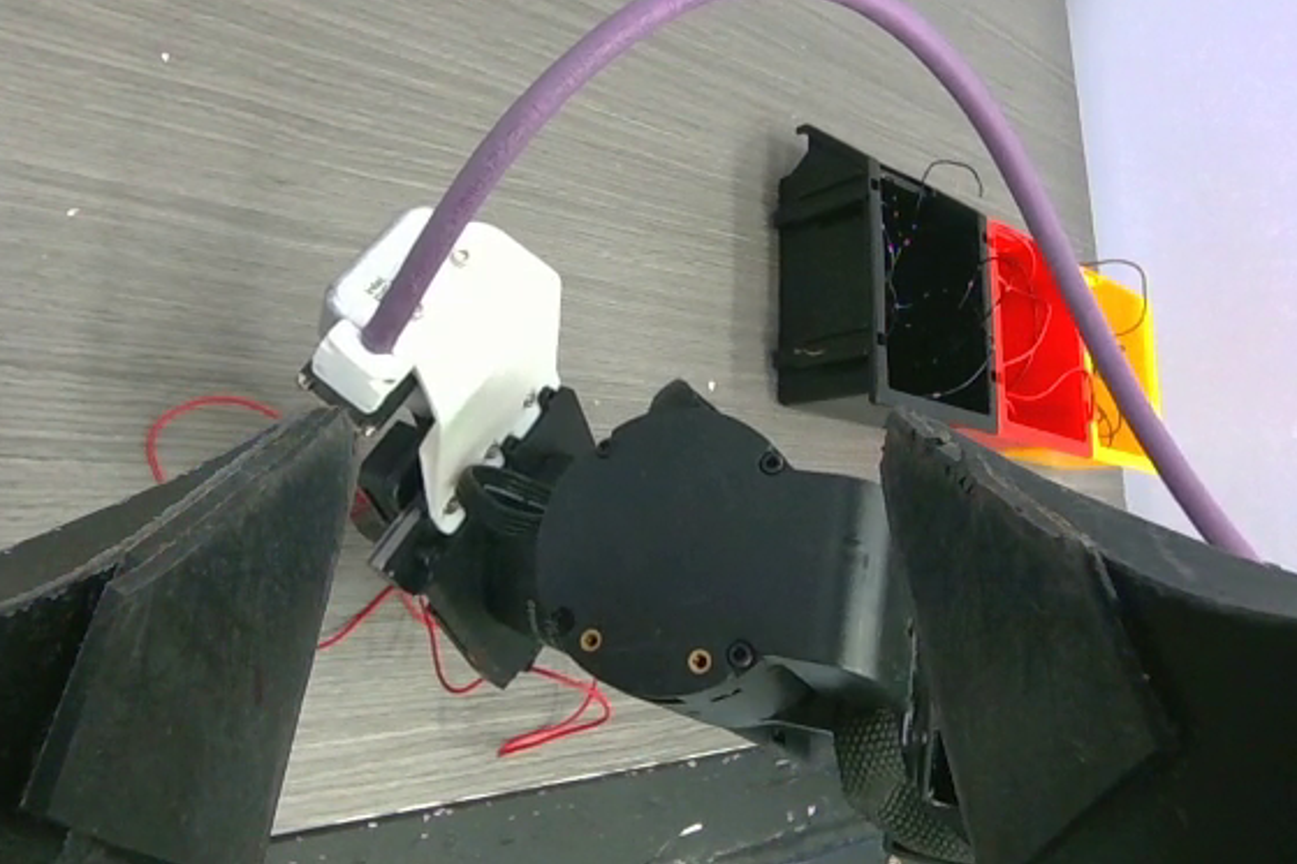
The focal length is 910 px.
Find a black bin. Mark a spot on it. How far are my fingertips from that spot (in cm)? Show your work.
Where the fingertips would meet: at (616, 433), depth ≈ 14.9 cm
Black bin: at (883, 283), depth ≈ 48.8 cm
Forward = object depth − fingertip depth = 48.8 − 14.9 = 33.9 cm
Right of the fingertips ≈ 13.6 cm
Down from the fingertips ≈ -3.9 cm
Distance = √(forward² + right² + down²) = √(33.9² + 13.6² + (-3.9)²) = 36.7 cm
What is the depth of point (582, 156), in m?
0.474
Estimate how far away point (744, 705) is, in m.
0.181
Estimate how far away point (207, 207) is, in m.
0.349
